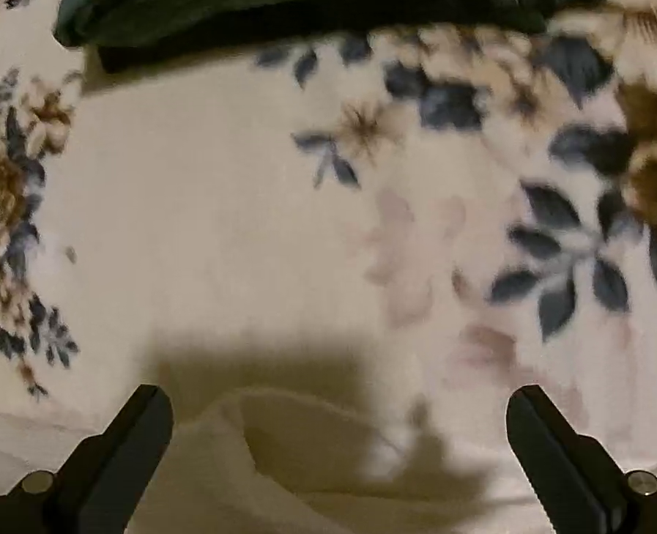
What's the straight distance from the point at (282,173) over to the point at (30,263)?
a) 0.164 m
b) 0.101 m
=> a
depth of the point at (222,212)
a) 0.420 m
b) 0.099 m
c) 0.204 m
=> c
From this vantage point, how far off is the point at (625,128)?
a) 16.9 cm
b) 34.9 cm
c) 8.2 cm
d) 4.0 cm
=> a
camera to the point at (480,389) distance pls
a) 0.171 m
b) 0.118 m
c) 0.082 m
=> a
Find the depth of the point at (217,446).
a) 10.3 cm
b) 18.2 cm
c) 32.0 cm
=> b
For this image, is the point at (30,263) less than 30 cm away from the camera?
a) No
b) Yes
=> b
